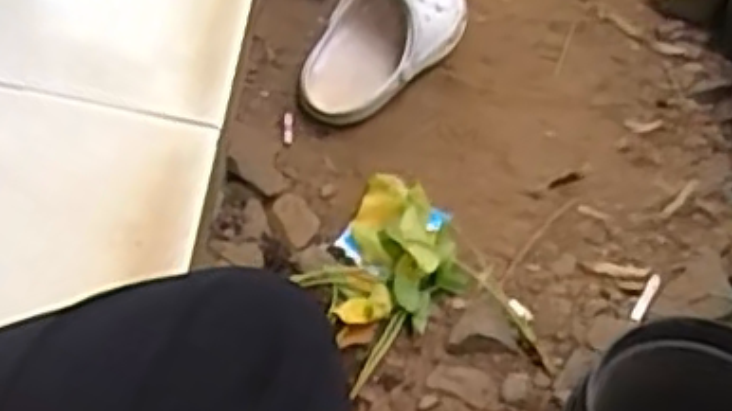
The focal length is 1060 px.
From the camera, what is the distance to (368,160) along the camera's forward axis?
1094mm

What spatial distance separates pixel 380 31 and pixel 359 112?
0.11 metres

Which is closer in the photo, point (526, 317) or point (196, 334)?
point (196, 334)

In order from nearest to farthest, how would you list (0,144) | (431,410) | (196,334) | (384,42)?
(196,334), (0,144), (431,410), (384,42)

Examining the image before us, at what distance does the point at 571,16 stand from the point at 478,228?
371mm

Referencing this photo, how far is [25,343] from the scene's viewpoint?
1.706 feet

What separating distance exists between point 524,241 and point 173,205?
1.326 feet

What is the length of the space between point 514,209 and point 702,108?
0.27 m

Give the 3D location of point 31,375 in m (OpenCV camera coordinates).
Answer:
(-0.163, 0.083, 0.508)

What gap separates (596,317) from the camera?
101.0cm

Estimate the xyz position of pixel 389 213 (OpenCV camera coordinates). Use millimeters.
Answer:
(22, 7, 1030)

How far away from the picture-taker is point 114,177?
0.80 metres

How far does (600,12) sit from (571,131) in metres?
0.21

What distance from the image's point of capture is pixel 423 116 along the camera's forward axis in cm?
113.7

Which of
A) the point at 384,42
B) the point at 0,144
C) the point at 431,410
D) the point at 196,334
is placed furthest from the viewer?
the point at 384,42

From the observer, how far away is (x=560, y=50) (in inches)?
49.26

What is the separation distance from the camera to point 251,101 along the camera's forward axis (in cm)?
112.1

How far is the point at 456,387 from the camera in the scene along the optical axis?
939mm

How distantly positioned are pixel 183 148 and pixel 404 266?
0.867 ft

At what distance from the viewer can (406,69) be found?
1.10 meters

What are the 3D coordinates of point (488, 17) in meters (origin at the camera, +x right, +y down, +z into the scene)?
(0.143, -0.221, 1.262)

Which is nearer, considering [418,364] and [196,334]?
[196,334]

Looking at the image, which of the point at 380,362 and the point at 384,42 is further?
the point at 384,42
